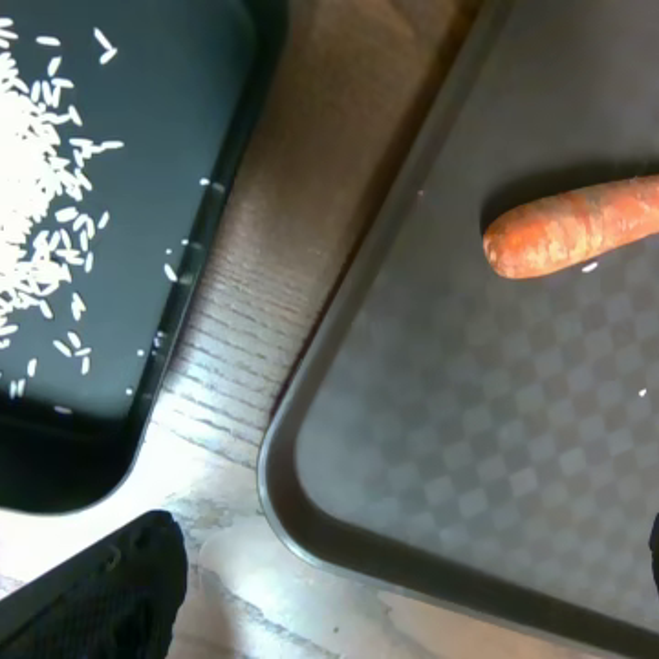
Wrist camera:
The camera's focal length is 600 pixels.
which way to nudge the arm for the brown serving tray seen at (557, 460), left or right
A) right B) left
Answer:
A)
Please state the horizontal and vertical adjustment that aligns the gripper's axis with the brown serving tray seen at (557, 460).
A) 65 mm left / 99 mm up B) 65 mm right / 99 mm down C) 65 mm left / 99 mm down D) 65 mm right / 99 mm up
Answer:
B)
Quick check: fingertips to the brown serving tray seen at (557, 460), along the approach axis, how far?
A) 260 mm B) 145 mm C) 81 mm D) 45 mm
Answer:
B)
